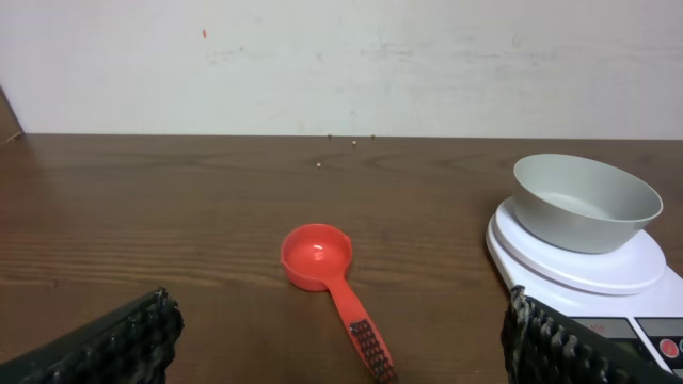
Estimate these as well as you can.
### From the jaws, how far left or right is the bowl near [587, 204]?
Options: 25.5 cm right | 25.5 cm left
25.5 cm right

### Lateral shift needed to align the end effector with the scoop near [316, 244]?
Options: 2.7 cm left | 2.7 cm right
2.7 cm left

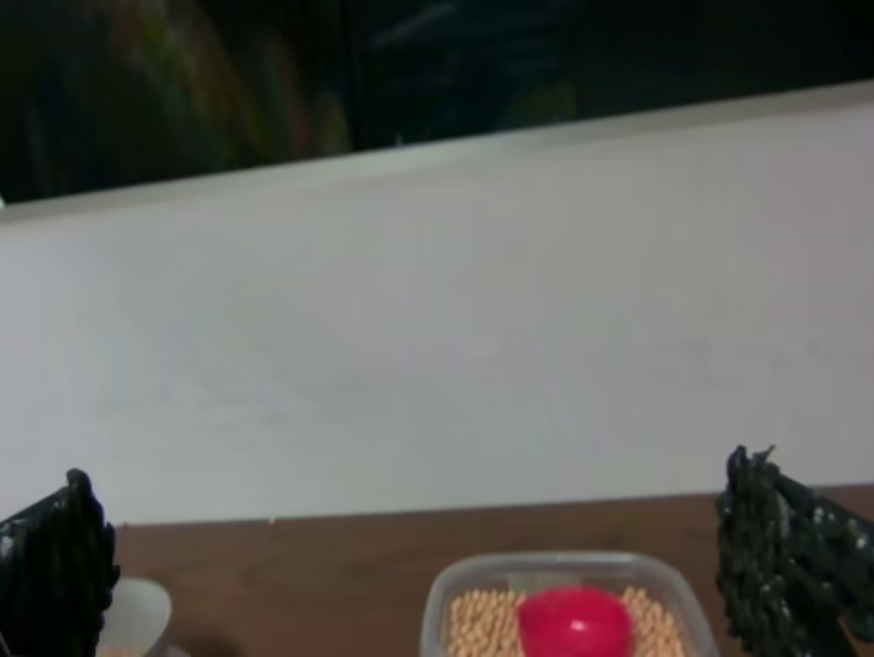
### From the jaws, how far left or right is the container near [529, 572]?
Options: 8.7 cm left | 8.7 cm right
8.7 cm right

### Lateral shift needed to align the end effector with the red scoop?
Options: 10.5 cm left | 10.5 cm right
10.5 cm right

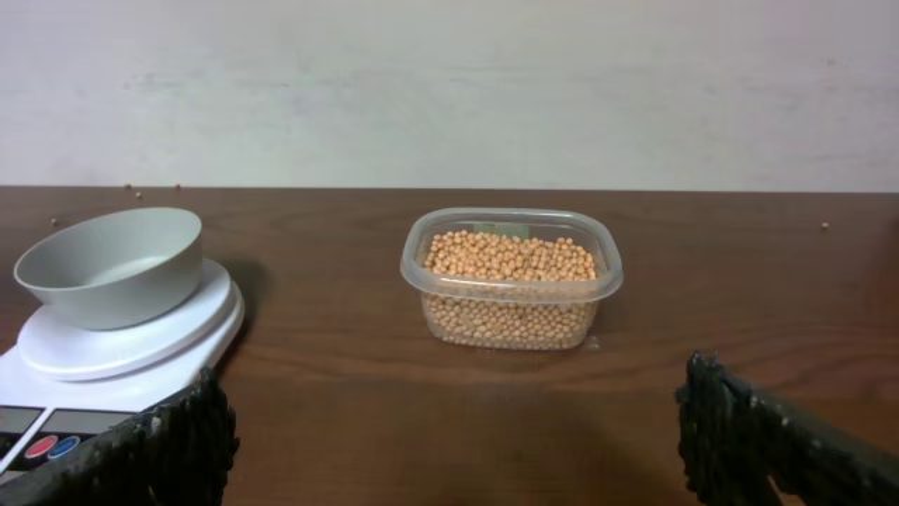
### From the jaws, how far left or right is the white scale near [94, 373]?
Options: 23.1 cm right | 23.1 cm left
23.1 cm left

### Lateral shift needed to align the end effector with the bowl near [86, 264]?
Options: 29.5 cm right | 29.5 cm left
29.5 cm left

